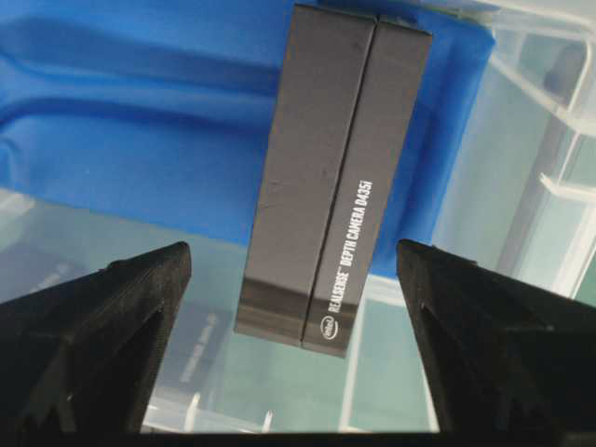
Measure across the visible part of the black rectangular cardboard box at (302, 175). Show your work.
Actual span ≈ 2.9 cm
Edge pixels: (265, 168), (336, 182)
Apparent span = √((336 − 265)² + (182 − 168)²) = 72 px
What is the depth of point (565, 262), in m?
0.196
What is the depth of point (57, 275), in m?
0.317
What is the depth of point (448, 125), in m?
0.313
